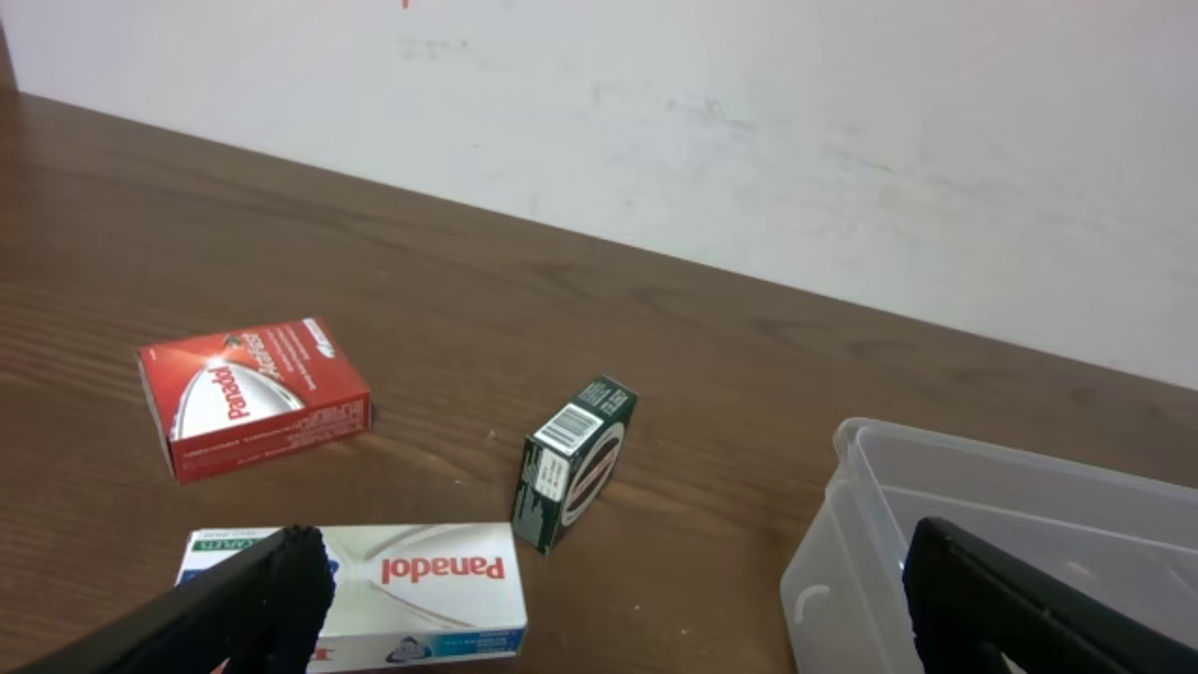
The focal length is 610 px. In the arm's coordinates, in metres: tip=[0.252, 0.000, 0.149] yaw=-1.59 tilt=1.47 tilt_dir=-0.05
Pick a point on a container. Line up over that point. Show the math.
Container: pixel (1099, 525)
Where the gripper would land: below the picture
Gap right in the picture: about 0.266 m
Gap up in the picture: about 0.132 m
Picture right, in the arm's axes = (cos(yaw), sin(yaw)) = (cos(-1.59), sin(-1.59)) = (-0.019, -1.000)
Picture up, in the arm's axes = (-sin(yaw), cos(yaw)) = (1.000, -0.019)
Move = gap right * picture right + gap up * picture up = 0.266 * (-0.019, -1.000) + 0.132 * (1.000, -0.019) = (0.127, -0.269) m
New position = tip + move = (0.252, 0.000) + (0.127, -0.269) = (0.379, -0.269) m
Distance to move = sqrt(0.127^2 + (-0.269)^2) = 0.297 m
Already lined up (within 0.02 m)? 0.297 >= 0.02, so no
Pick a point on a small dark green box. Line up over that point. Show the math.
Small dark green box: pixel (571, 450)
Where the gripper would land: below the picture
Gap right in the picture: about 0.014 m
Gap up in the picture: about 0.132 m
Picture right, in the arm's axes = (cos(yaw), sin(yaw)) = (cos(-1.59), sin(-1.59)) = (-0.019, -1.000)
Picture up, in the arm's axes = (-sin(yaw), cos(yaw)) = (1.000, -0.019)
Move = gap right * picture right + gap up * picture up = 0.014 * (-0.019, -1.000) + 0.132 * (1.000, -0.019) = (0.132, -0.017) m
New position = tip + move = (0.252, 0.000) + (0.132, -0.017) = (0.384, -0.017) m
Distance to move = sqrt(0.132^2 + (-0.017)^2) = 0.133 m
Already lined up (within 0.02 m)? 0.133 >= 0.02, so no
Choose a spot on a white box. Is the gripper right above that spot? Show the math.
White box: pixel (425, 577)
Where the gripper would land: below the picture
Gap right in the picture: about -0.033 m
Gap up in the picture: about 0.087 m
Picture right, in the arm's axes = (cos(yaw), sin(yaw)) = (cos(-1.59), sin(-1.59)) = (-0.019, -1.000)
Picture up, in the arm's axes = (-sin(yaw), cos(yaw)) = (1.000, -0.019)
Move = gap right * picture right + gap up * picture up = -0.033 * (-0.019, -1.000) + 0.087 * (1.000, -0.019) = (0.088, 0.031) m
New position = tip + move = (0.252, 0.000) + (0.088, 0.031) = (0.340, 0.031) m
Distance to move = sqrt(0.088^2 + 0.031^2) = 0.093 m
Lined up (within 0.02 m)? 0.093 >= 0.02, so no
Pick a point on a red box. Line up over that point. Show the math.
Red box: pixel (255, 390)
Where the gripper would land: below the picture
Gap right in the picture: about -0.134 m
Gap up in the picture: about 0.169 m
Picture right, in the arm's axes = (cos(yaw), sin(yaw)) = (cos(-1.59), sin(-1.59)) = (-0.019, -1.000)
Picture up, in the arm's axes = (-sin(yaw), cos(yaw)) = (1.000, -0.019)
Move = gap right * picture right + gap up * picture up = -0.134 * (-0.019, -1.000) + 0.169 * (1.000, -0.019) = (0.172, 0.131) m
New position = tip + move = (0.252, 0.000) + (0.172, 0.131) = (0.424, 0.131) m
Distance to move = sqrt(0.172^2 + 0.131^2) = 0.216 m
Already lined up (within 0.02 m)? 0.216 >= 0.02, so no
